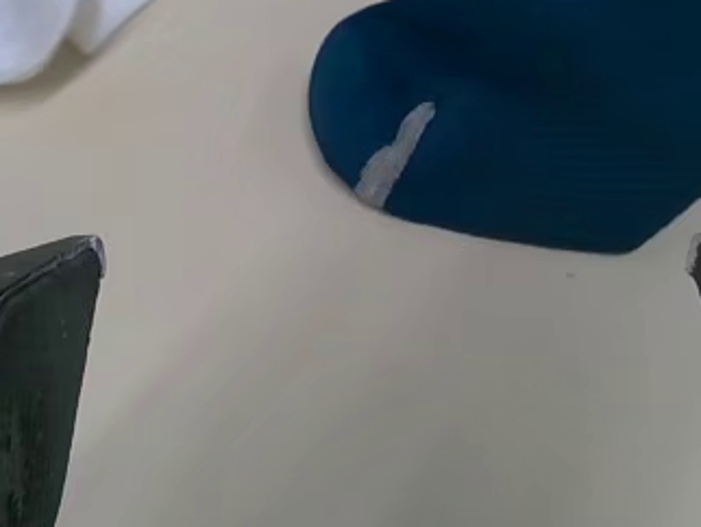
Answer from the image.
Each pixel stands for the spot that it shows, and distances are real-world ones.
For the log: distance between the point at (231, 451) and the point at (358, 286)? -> around 5.2 cm
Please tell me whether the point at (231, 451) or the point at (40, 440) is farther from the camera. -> the point at (231, 451)
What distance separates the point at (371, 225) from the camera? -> around 23.0 cm
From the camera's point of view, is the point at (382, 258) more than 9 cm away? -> yes
